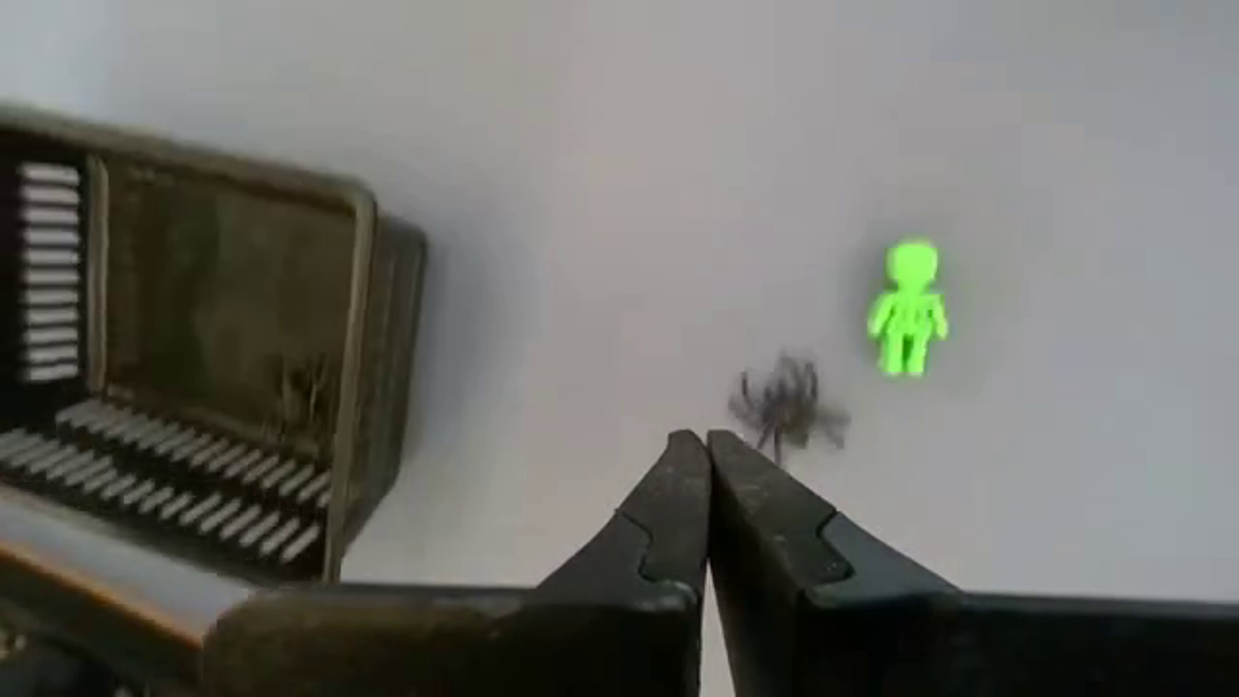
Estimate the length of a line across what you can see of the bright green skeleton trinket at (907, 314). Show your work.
Real size ≈ 3.4 cm
Edge pixels: (907, 241), (907, 372)
Size in pixels = 372 − 241 = 131 px
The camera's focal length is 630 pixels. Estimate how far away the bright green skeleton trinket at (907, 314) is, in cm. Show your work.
Distance from the camera = focal length × real size ÷ size in pixels = 630 × 3.4 ÷ 131 = 16.4 cm
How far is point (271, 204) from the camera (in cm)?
20.1
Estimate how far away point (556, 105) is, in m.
0.18
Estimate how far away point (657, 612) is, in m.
0.04
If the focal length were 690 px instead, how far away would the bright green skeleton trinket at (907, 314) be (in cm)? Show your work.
Distance from the camera = focal length × real size ÷ size in pixels = 690 × 3.4 ÷ 131 = 17.9 cm
